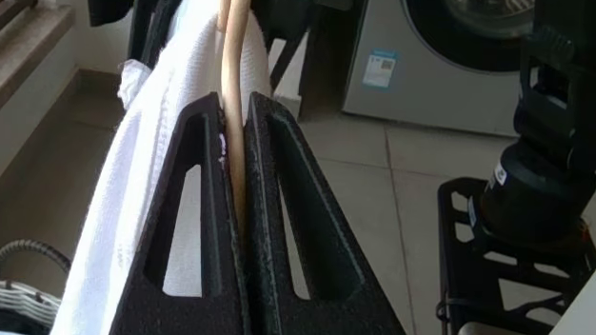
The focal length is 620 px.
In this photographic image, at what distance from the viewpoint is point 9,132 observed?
1.21m

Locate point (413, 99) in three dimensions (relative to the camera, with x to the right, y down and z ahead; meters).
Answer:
(0.287, -0.178, 1.668)

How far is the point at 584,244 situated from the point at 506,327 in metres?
0.16

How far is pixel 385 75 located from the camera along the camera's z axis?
162.5 centimetres

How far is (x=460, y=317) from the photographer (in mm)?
573

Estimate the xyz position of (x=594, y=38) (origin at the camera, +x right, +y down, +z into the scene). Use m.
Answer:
(0.216, -0.097, 0.506)

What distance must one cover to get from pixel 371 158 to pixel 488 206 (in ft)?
3.06

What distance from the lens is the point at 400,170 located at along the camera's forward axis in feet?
5.18

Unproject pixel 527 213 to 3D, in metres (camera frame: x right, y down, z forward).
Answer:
(0.211, 0.042, 0.636)

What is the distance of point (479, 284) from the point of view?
61.3 centimetres

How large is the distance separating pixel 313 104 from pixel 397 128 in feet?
0.75

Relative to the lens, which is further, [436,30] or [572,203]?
[436,30]

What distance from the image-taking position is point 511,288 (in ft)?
2.05

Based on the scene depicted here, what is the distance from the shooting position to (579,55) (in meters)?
0.52

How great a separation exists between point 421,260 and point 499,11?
0.69 meters

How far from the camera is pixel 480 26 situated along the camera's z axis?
5.205 feet

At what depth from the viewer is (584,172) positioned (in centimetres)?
61.4

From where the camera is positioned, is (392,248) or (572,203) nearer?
(572,203)

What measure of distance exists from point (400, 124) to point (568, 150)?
1172 millimetres

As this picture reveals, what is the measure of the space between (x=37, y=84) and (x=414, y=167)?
3.044 ft
